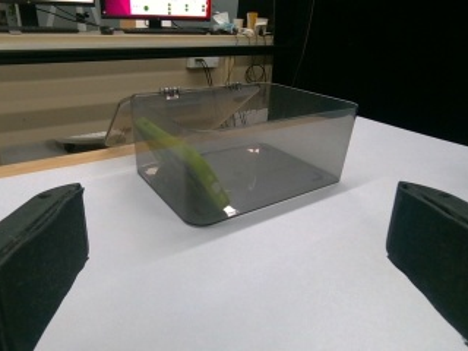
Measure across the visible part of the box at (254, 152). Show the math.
Real span ≈ 25.3 cm
Edge pixels: (136, 159), (346, 148)
Span in the image = √((346 - 136)² + (159 - 148)²) = 210 px
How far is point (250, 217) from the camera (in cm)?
32.9
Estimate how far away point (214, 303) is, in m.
0.227
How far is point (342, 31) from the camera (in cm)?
148.0
